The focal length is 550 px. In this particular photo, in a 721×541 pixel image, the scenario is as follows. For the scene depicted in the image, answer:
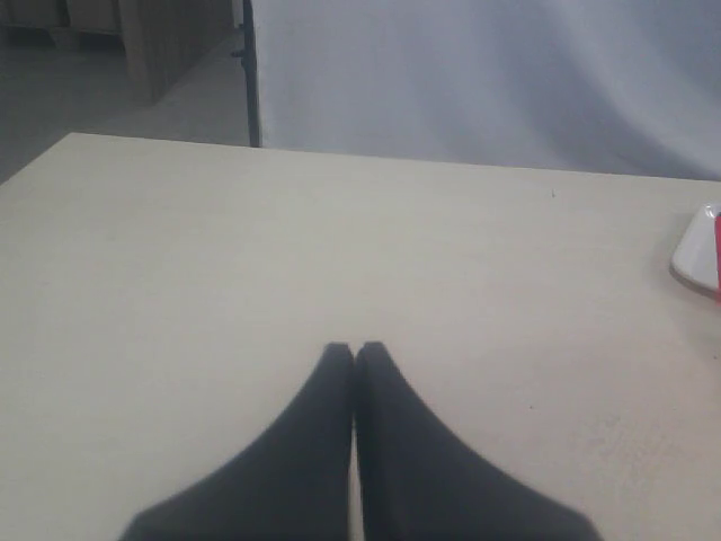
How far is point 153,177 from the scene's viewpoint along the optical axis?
585mm

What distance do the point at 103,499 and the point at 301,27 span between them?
27.53 inches

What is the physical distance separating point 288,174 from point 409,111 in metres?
0.349

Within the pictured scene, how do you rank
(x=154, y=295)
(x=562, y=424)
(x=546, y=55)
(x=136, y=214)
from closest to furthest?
(x=562, y=424), (x=154, y=295), (x=136, y=214), (x=546, y=55)

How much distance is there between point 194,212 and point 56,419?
24.4 centimetres

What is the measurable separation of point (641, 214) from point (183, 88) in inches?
97.11

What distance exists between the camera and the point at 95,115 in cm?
229.1

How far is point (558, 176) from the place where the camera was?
2.117 ft

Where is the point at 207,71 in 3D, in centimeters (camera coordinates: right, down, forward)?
(-78.3, -90.4, 290.0)

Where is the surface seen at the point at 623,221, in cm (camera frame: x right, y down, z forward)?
(26.7, -2.4, 56.3)

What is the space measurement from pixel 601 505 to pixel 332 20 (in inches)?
28.25

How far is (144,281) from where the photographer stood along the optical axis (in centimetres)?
43.9

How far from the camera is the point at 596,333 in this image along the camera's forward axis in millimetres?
417

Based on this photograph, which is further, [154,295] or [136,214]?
[136,214]

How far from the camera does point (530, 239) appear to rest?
526mm

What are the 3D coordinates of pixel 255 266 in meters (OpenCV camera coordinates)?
(-0.086, 0.018, 0.463)

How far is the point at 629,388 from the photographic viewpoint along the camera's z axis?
0.370 metres

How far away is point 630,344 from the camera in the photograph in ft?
1.336

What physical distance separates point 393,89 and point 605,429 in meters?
0.649

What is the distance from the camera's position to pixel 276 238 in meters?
0.501

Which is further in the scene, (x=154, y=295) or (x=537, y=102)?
(x=537, y=102)

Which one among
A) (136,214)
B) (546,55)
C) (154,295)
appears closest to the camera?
(154,295)

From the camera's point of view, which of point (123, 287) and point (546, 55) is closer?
point (123, 287)
